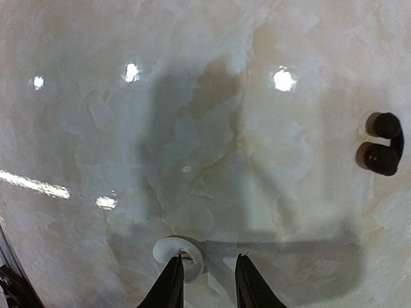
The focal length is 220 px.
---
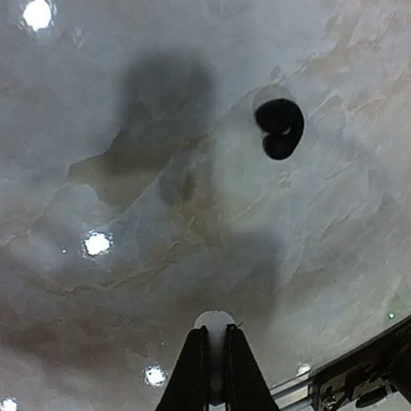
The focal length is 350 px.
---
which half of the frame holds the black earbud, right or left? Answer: right
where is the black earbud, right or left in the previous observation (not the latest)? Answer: right
